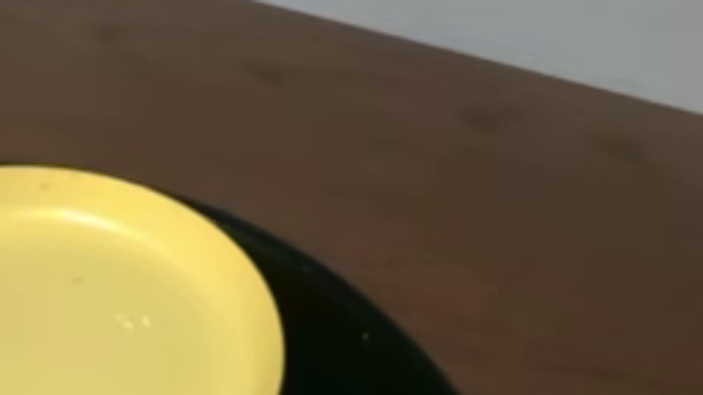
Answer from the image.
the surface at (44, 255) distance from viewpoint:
356 millimeters
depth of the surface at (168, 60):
525 millimeters
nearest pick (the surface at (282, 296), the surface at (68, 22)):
The surface at (282, 296)
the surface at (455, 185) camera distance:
479 millimeters
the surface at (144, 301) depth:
349 millimeters
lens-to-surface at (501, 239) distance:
446 millimeters
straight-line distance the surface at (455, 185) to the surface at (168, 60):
189 millimeters
